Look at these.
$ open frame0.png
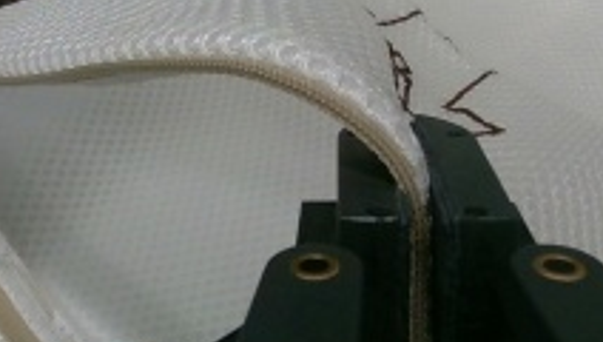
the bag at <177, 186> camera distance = 187 millimeters
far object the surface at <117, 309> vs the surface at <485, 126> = the surface at <485, 126>
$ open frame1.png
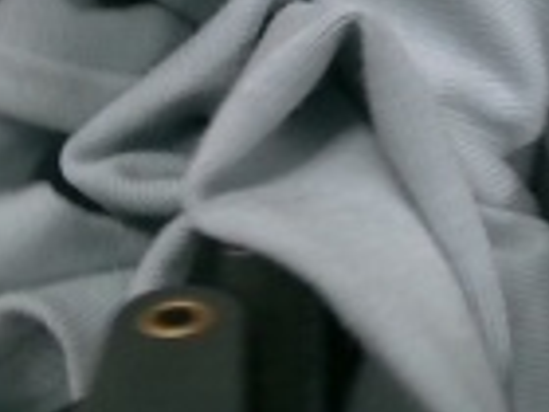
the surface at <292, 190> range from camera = 87 millimeters
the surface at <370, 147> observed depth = 89 millimeters
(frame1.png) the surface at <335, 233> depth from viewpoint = 81 millimeters
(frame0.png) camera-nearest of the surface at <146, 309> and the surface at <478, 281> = the surface at <478, 281>
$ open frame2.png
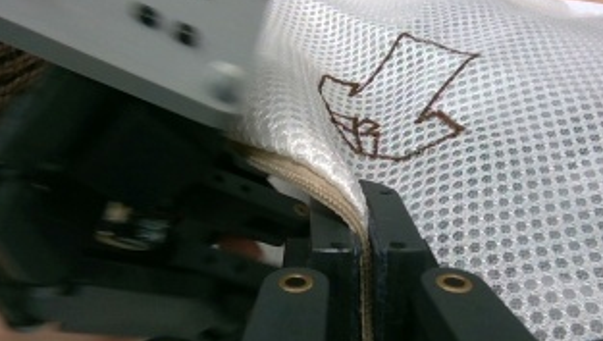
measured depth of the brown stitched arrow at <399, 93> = 193 millimeters
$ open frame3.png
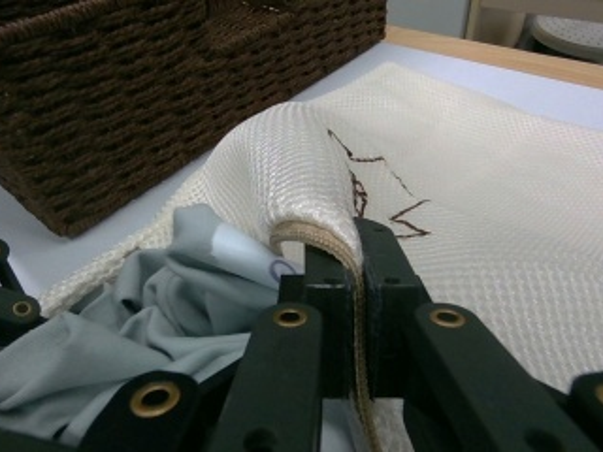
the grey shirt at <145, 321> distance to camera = 136 millimeters
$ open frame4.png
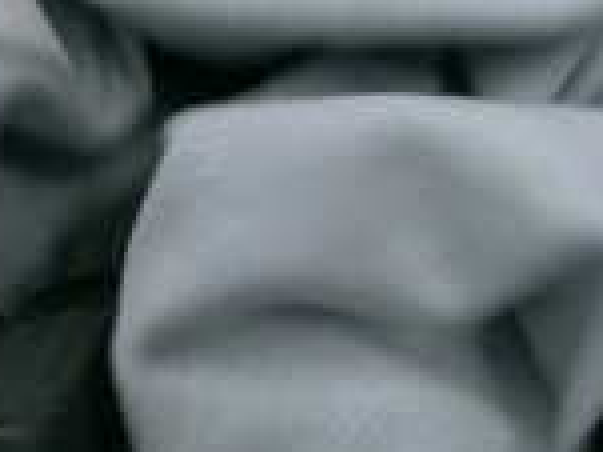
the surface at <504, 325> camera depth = 83 millimeters
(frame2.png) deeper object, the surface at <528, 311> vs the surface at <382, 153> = the surface at <382, 153>
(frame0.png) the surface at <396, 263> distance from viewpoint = 79 millimeters
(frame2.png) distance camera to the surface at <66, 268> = 101 millimeters
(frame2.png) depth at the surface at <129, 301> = 110 millimeters
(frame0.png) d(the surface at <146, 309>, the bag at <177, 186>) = 37 millimeters
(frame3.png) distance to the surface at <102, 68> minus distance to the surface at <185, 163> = -72 millimeters
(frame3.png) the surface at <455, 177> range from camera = 263 millimeters
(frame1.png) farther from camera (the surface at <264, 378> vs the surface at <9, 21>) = the surface at <9, 21>
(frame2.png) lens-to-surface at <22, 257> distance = 97 millimeters
